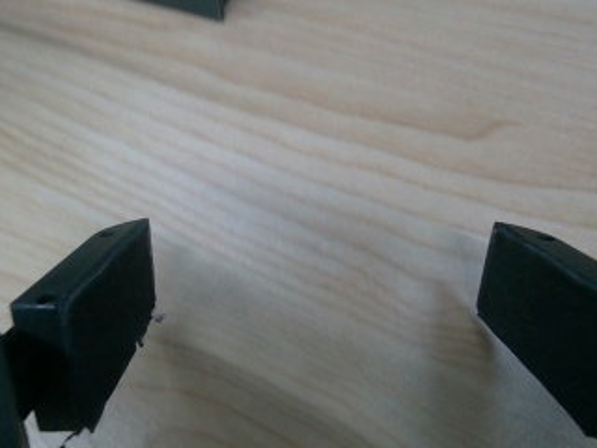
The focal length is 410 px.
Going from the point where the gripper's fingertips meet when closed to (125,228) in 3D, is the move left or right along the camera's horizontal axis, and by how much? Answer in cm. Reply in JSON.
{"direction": "left", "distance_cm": 3.9}

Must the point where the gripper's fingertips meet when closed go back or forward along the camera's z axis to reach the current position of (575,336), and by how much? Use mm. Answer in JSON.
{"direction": "back", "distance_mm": 42}

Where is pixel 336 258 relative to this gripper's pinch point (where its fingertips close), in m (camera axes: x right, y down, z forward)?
(0.008, 0.003, 0.003)

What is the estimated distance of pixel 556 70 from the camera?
0.505 feet

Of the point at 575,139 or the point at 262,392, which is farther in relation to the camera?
the point at 575,139

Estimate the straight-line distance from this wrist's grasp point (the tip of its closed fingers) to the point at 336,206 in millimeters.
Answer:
19

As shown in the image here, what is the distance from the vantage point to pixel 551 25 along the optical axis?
166 millimetres

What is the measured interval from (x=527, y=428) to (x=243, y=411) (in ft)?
0.215

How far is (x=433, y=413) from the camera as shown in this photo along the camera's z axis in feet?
0.317

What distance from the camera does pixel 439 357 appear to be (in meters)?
0.103

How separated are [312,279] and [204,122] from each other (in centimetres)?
6.9

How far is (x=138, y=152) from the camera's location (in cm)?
13.4

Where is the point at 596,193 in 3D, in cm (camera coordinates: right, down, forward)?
(9.0, -0.9, 12.7)

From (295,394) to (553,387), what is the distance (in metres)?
0.053

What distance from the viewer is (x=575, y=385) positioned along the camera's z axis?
71 mm

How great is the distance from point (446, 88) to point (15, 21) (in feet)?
0.601

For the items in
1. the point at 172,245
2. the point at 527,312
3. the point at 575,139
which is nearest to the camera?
the point at 527,312

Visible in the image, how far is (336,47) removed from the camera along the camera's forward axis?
160 millimetres

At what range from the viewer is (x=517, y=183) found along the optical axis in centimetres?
12.9

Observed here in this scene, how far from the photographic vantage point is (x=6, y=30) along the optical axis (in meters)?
0.166

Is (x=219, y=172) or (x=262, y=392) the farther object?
(x=219, y=172)

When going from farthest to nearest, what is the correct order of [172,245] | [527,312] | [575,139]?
[575,139] → [172,245] → [527,312]

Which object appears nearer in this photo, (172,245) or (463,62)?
(172,245)

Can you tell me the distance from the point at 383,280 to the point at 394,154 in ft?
0.147

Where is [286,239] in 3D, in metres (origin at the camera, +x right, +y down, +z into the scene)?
(-0.004, 0.005, 0.118)

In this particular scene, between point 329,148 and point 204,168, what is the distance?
0.042 metres

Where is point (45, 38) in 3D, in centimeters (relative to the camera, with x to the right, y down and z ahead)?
(-10.7, -7.9, 16.4)
